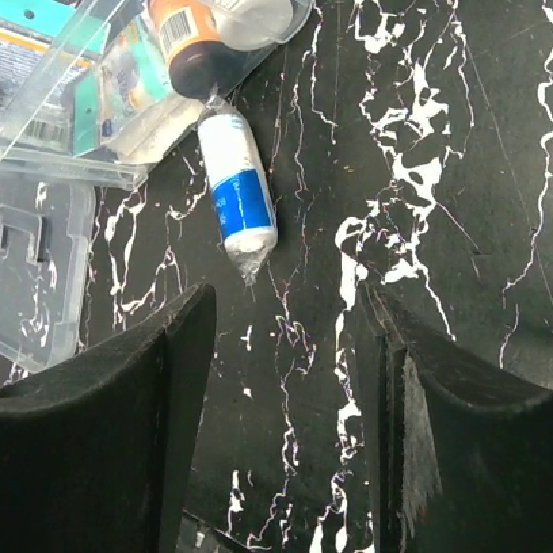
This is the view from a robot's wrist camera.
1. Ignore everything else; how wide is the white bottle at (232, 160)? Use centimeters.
3.4 cm
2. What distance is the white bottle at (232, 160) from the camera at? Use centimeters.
31.5 cm
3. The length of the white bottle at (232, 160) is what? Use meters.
0.101 m
